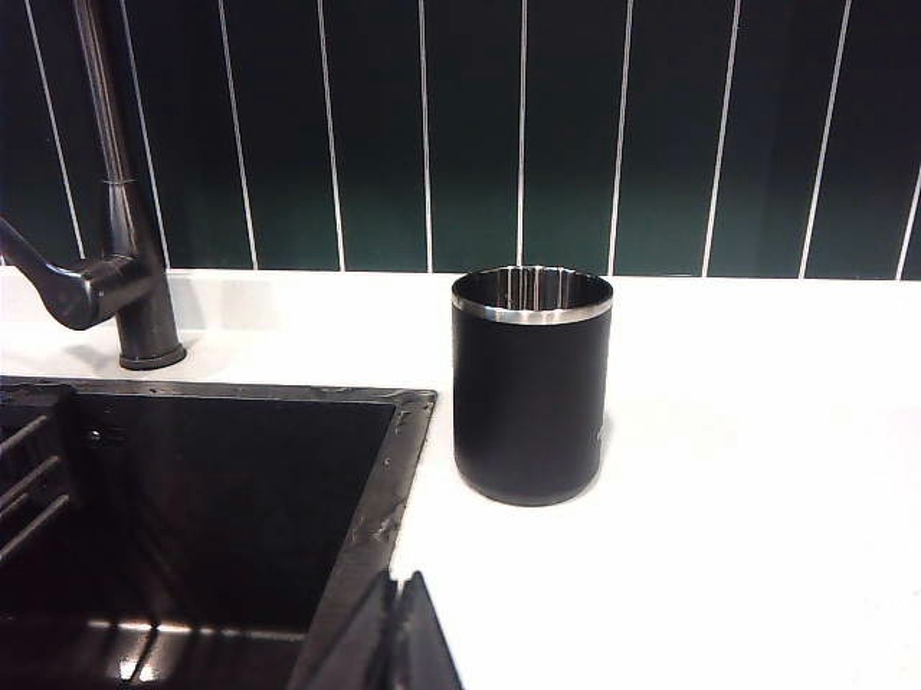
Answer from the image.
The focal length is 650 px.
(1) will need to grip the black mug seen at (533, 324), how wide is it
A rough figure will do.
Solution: 8 cm
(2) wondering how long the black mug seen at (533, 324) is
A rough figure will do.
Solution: 13 cm
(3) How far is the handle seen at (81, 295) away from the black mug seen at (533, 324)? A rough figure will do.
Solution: 32 cm
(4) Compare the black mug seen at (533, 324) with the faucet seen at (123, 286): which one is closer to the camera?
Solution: the black mug
